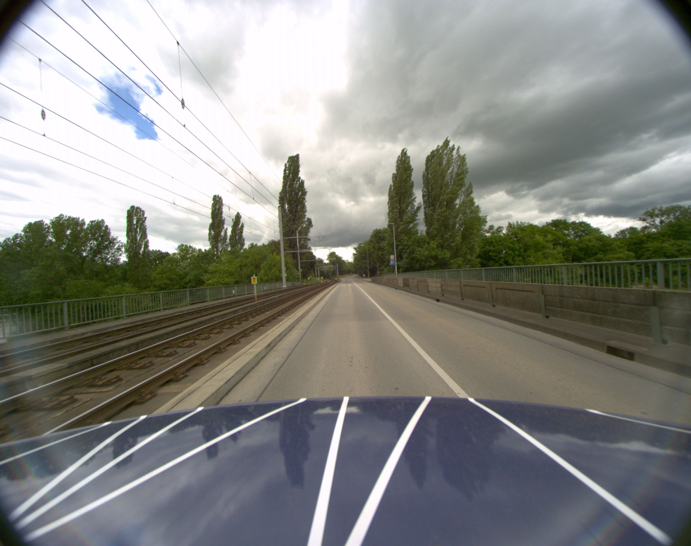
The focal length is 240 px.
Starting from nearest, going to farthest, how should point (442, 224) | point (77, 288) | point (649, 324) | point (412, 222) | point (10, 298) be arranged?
point (649, 324) < point (442, 224) < point (412, 222) < point (77, 288) < point (10, 298)

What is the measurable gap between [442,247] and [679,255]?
8207 cm

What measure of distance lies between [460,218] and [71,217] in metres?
88.5

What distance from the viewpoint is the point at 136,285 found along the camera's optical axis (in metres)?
64.1

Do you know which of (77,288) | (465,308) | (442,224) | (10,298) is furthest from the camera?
(10,298)

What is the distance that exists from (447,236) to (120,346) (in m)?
45.7

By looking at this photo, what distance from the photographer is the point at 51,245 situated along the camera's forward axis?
57943 millimetres

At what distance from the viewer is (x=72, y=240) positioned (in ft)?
200

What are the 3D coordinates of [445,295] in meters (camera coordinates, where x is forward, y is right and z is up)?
(11.73, 4.76, -0.95)

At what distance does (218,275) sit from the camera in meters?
44.3

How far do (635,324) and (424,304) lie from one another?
303 inches

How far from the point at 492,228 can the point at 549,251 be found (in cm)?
2353

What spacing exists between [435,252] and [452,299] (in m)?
33.6

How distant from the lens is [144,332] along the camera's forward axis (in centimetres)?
863

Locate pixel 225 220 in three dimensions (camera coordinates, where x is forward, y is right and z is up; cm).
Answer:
(6204, -3106, 1420)

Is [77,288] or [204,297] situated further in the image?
[77,288]

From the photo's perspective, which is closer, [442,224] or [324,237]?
[324,237]

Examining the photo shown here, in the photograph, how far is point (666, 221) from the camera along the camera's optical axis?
78.6 metres

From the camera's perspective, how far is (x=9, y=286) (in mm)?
61561

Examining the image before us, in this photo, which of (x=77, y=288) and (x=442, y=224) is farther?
(x=77, y=288)

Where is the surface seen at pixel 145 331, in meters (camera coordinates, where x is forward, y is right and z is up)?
(8.84, -7.34, -2.03)

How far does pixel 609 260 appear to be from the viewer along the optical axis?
175 feet

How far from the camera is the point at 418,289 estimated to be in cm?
1605
